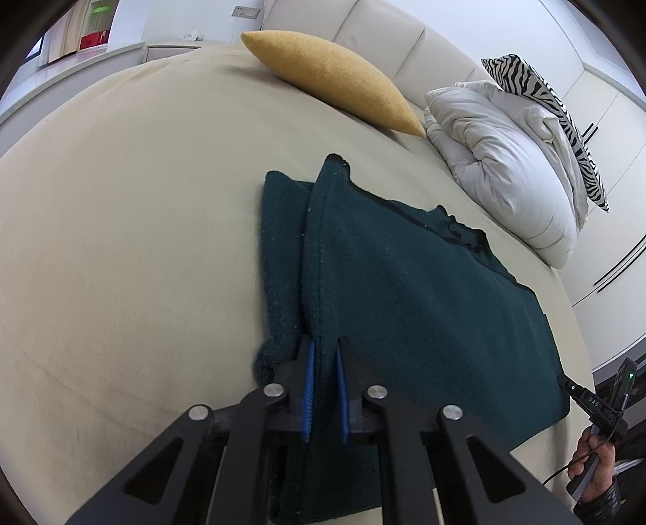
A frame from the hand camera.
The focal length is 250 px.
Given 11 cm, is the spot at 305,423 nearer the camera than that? Yes
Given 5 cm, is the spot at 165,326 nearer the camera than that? No
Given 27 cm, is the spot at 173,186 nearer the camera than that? Yes
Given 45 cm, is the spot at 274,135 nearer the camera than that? Yes
